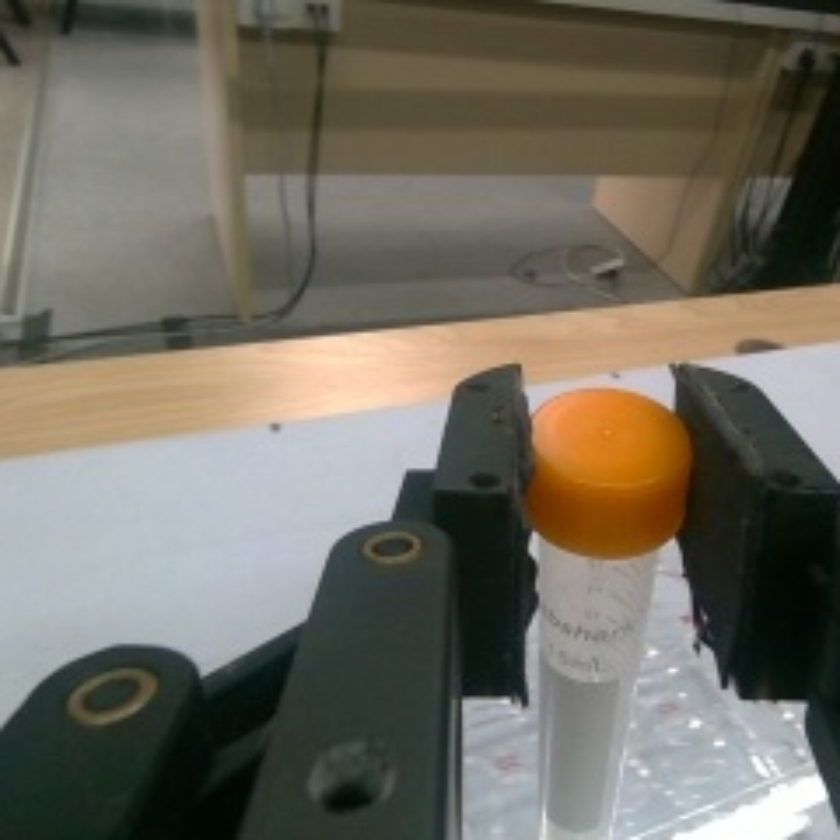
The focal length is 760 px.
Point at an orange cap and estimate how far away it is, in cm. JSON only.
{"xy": [607, 498], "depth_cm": 9.1}
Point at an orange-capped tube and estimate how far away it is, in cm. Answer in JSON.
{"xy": [610, 446], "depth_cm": 9.2}
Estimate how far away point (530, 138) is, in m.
1.59
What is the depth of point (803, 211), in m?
1.53
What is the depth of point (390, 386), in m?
0.45
